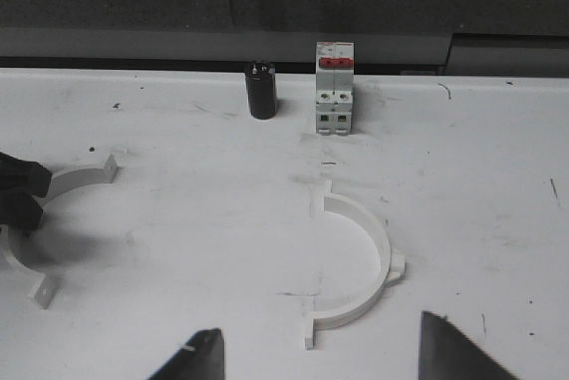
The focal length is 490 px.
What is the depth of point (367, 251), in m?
0.42
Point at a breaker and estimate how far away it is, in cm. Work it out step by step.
Position in the image: (335, 55)
Edge pixels: (334, 42), (334, 133)
Apparent size = 133 - 42 = 91 px
Physical size ≈ 8.5 cm
Depth = focal length * physical size / apparent size = 490 * 8.5 / 91 = 45.8 cm
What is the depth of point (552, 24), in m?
0.49
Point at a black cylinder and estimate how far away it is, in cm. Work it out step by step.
Position in the image: (260, 74)
Edge pixels: (258, 61), (263, 119)
Apparent size = sqrt((263 - 258)^2 + (119 - 61)^2) = 58 px
Physical size ≈ 5.7 cm
Depth = focal length * physical size / apparent size = 490 * 5.7 / 58 = 48.2 cm
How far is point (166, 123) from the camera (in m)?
0.51
